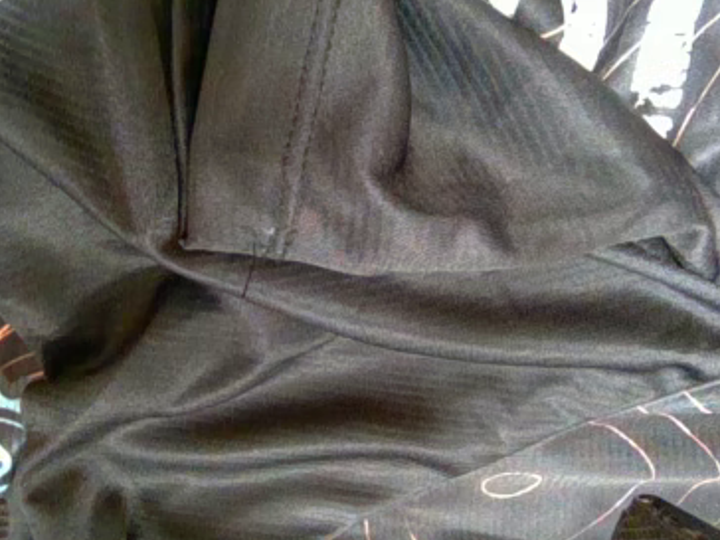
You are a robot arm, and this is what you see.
(1) Tell me if the surface at [34, 408] is nearer to the camera than 30 cm. (Y/N)
Solution: Y
(2) Tell me the distance from the camera to the jersey seen at [333, 329].
Solution: around 14.7 cm
(3) Work out how far the jersey seen at [333, 329] is from the surface at [34, 408].
Solution: around 7.5 cm
(4) Between the surface at [388, 143] and the surface at [630, 337], what's closest to the camera?
Solution: the surface at [388, 143]
(5) Could you estimate how far the surface at [675, 88] is from the camera?
Solution: around 13.7 cm
(6) Estimate depth: the surface at [598, 180].
Solution: around 14.2 cm
(7) What's the camera depth reading for the surface at [26, 473]?
Solution: around 15.2 cm
(8) Work out how far the surface at [374, 52] is from the camera's viewpoint.
Solution: around 12.9 cm
